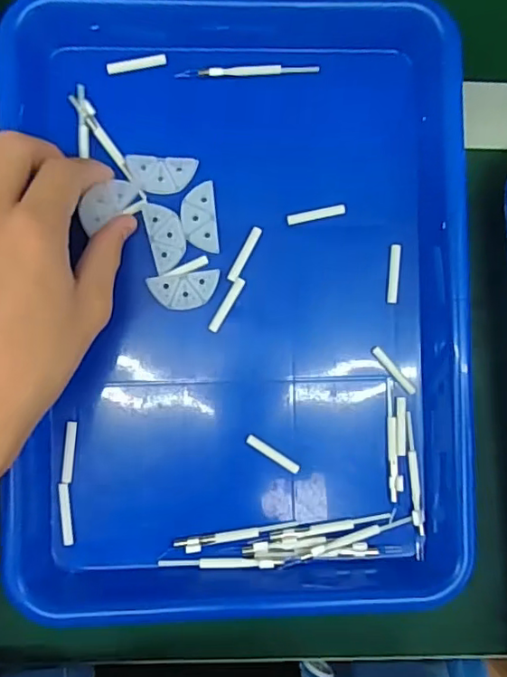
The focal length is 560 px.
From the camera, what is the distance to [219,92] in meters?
0.317

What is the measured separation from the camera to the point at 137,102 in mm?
316

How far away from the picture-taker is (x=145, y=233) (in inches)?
12.34

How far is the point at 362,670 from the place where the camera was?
1.072ft

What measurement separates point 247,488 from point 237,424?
3.7 centimetres

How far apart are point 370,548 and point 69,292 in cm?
21.6

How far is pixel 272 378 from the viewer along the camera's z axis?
0.324m

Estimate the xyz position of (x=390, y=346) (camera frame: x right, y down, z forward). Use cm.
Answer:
(8.0, 0.4, 32.8)

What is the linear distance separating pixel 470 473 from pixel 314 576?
0.341 feet

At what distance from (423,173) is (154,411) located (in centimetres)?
20.5

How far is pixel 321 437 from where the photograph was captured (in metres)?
0.326

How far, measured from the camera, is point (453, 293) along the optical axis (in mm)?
306

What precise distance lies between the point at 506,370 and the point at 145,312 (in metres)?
0.213

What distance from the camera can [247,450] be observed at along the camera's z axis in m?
0.321

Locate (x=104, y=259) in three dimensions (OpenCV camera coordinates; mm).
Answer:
(-77, -41, 289)

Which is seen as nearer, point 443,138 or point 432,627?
point 443,138

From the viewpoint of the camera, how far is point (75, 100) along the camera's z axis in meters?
0.312

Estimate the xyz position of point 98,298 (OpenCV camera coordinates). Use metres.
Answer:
(-0.076, -0.020, 0.278)

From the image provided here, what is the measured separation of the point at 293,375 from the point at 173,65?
18.9cm
